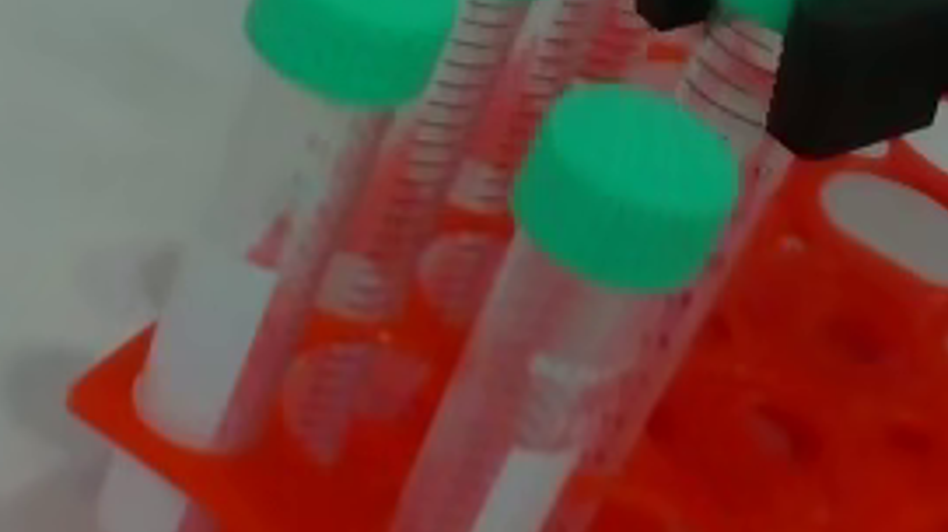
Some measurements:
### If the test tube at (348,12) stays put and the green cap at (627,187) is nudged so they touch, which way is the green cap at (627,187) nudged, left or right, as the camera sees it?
left

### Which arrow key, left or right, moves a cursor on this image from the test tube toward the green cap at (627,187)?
right

